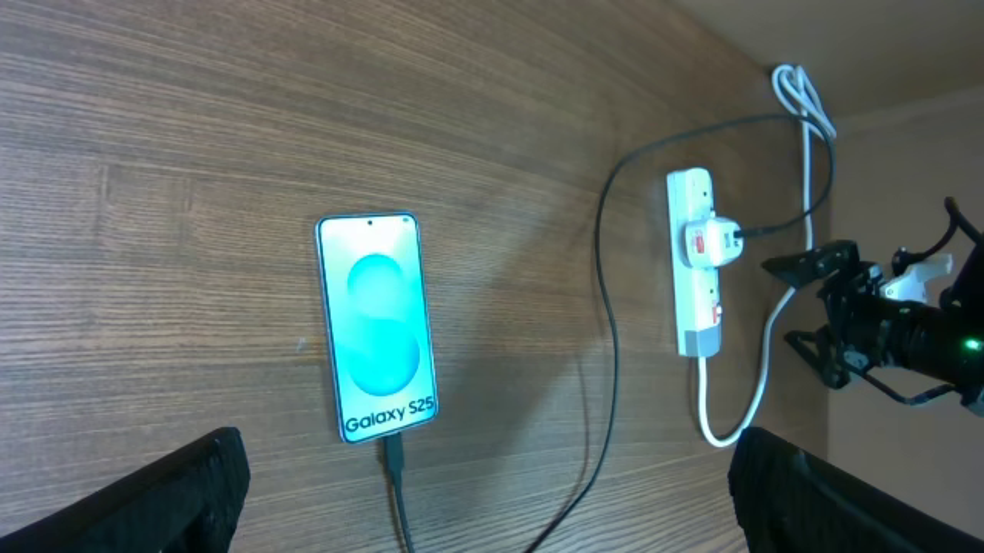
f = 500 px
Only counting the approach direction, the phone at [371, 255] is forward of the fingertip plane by 9 in.
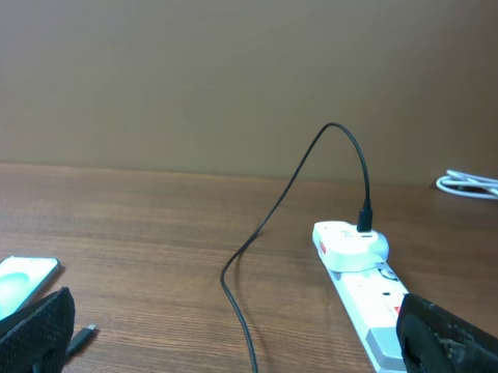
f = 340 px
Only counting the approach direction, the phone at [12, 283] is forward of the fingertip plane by 8 in.
